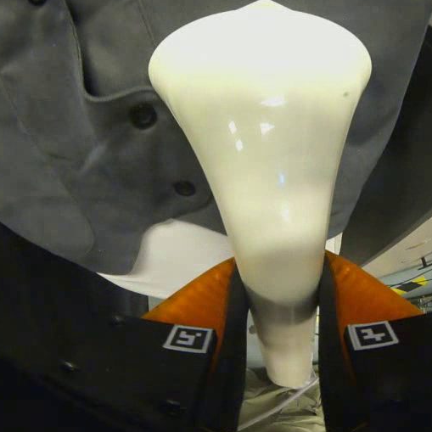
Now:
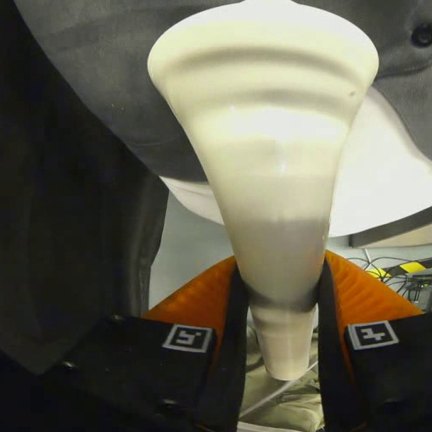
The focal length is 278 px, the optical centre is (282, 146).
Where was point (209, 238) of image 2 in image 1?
hidden
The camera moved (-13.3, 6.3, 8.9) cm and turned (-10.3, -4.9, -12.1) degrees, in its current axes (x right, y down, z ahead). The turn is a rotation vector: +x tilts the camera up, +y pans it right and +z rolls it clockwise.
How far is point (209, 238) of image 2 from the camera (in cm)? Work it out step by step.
In image 1: hidden, so can't triangulate
Depth ≈ 94.1 cm
